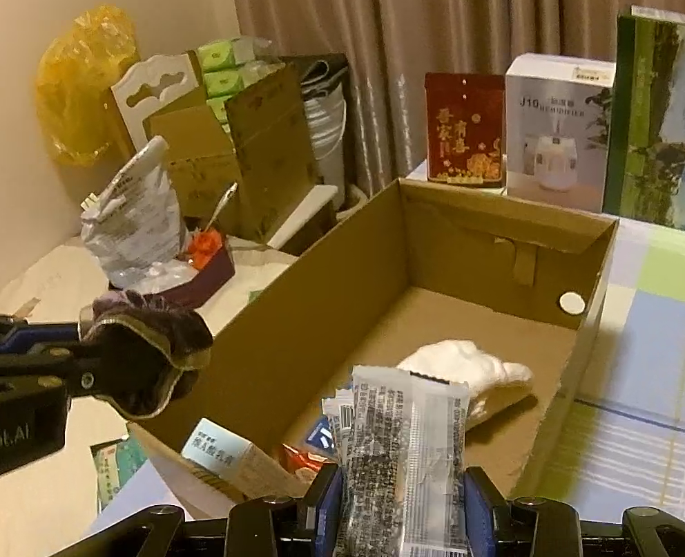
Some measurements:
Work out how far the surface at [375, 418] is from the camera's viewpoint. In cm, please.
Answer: Approximately 14.3 cm.
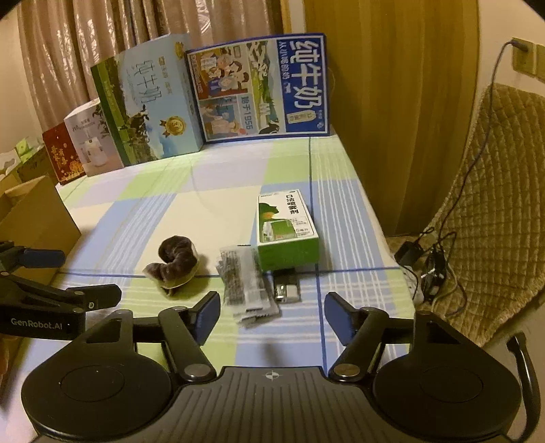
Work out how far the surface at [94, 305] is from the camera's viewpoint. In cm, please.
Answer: Approximately 15.1 cm.
